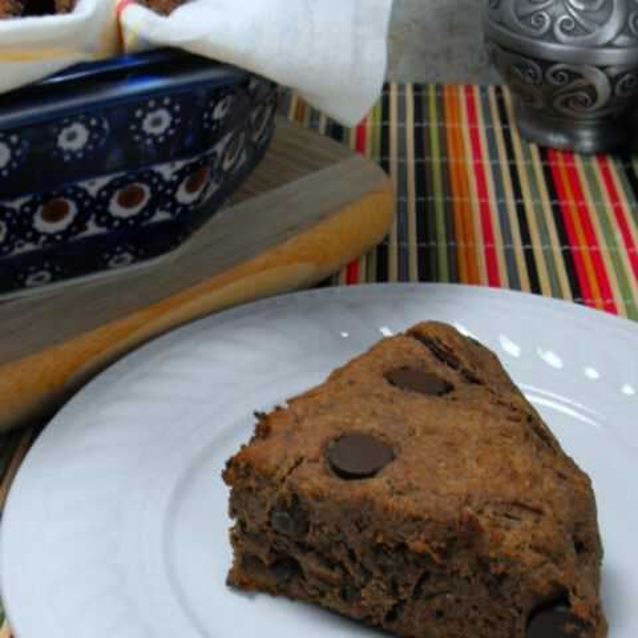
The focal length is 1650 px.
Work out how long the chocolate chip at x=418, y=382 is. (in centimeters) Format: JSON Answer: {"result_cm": 1.1}
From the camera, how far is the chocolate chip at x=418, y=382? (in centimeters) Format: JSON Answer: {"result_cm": 27.3}
